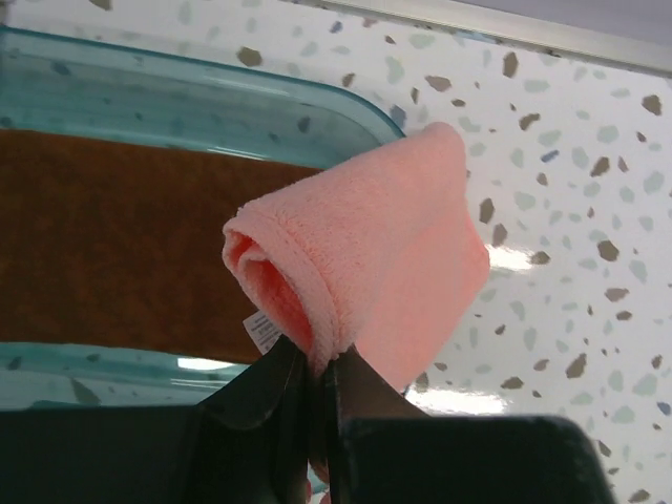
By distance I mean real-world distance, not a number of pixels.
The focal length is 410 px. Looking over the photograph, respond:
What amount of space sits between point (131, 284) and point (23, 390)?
12.5 centimetres

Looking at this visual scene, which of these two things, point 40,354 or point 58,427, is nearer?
point 58,427

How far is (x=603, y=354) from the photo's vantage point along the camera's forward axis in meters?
0.35

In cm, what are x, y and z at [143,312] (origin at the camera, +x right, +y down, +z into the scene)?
(-14.6, 4.2, 29.8)

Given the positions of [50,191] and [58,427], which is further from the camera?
[50,191]

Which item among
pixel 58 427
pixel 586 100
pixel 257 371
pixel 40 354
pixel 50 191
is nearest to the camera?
pixel 58 427

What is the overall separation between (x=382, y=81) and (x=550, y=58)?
0.462 feet

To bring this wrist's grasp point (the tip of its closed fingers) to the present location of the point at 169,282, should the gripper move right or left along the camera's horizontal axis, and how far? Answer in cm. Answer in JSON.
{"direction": "left", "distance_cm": 11.8}

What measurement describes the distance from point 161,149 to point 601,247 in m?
0.36

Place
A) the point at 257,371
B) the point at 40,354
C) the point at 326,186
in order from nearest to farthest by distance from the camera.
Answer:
the point at 257,371, the point at 326,186, the point at 40,354

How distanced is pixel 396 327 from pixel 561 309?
0.738ft

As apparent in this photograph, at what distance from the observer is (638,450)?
356mm

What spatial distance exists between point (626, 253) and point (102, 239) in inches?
16.45

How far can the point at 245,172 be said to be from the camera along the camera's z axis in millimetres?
299

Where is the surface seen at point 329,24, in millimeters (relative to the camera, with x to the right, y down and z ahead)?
(-11, -179, 315)

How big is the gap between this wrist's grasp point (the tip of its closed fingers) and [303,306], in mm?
41

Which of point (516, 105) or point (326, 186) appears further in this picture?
point (516, 105)

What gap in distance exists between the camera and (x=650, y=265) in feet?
1.14

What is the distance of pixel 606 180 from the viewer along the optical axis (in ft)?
1.11

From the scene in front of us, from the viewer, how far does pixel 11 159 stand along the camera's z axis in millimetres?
282

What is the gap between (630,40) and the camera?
13.27 inches

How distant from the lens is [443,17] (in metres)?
0.33

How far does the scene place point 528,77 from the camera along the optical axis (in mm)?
330

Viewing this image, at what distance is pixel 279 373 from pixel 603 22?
1.296 ft

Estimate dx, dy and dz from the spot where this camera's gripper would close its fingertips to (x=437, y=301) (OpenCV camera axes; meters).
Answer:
(0.059, 0.000, 0.070)

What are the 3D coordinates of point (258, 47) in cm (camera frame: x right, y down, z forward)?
(-6.4, -15.9, 31.1)

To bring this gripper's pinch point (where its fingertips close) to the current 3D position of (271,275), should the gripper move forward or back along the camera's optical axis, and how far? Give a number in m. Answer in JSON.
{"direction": "back", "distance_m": 0.028}
